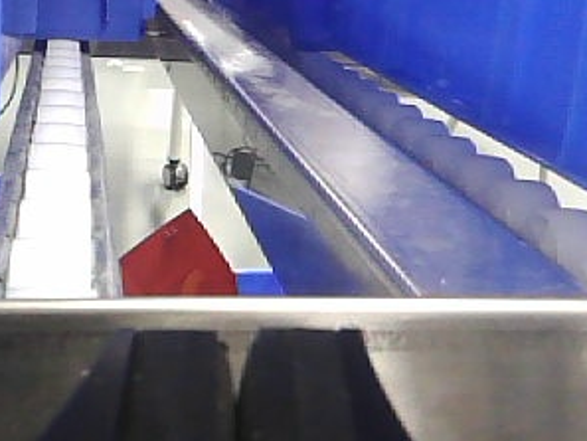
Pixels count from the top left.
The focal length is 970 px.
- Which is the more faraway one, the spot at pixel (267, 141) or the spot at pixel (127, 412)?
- The spot at pixel (267, 141) is the farther one.
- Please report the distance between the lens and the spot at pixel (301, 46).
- Approximately 662 mm.
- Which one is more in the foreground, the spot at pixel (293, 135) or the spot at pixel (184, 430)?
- Closer: the spot at pixel (184, 430)
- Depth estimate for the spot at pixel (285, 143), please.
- Maybe 412 mm.
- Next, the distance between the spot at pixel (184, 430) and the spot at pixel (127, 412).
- Straight line: 6 mm.
